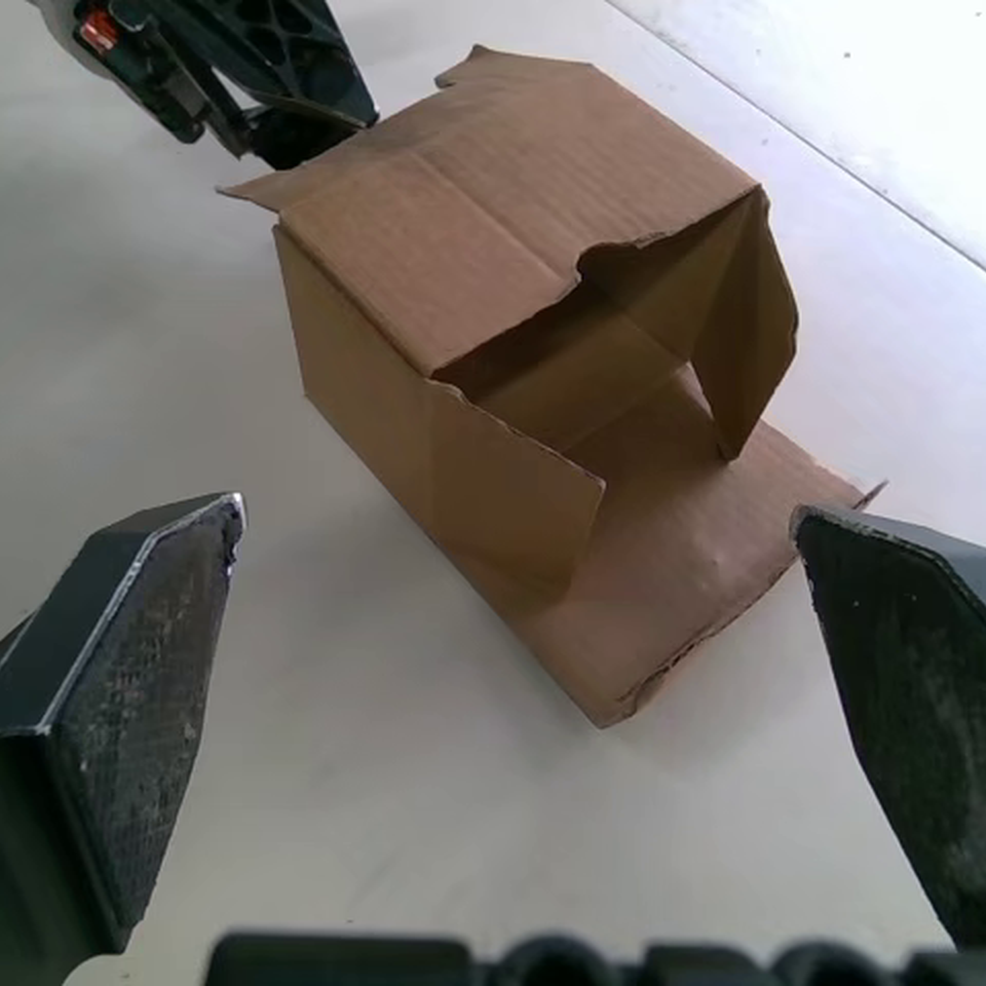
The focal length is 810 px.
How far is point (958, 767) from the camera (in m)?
0.069
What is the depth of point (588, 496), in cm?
16.5
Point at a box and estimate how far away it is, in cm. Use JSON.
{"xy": [543, 473], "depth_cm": 16.8}
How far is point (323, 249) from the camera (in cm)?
18.2
